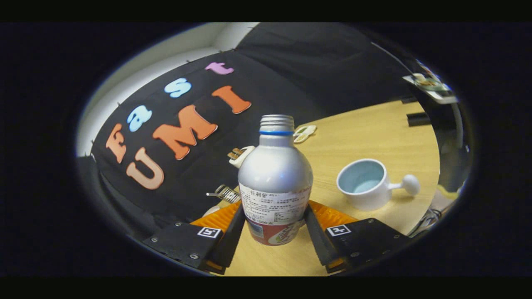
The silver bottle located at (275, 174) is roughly 5.7 centimeters across.
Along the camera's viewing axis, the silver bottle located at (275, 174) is 8.9 centimeters out.
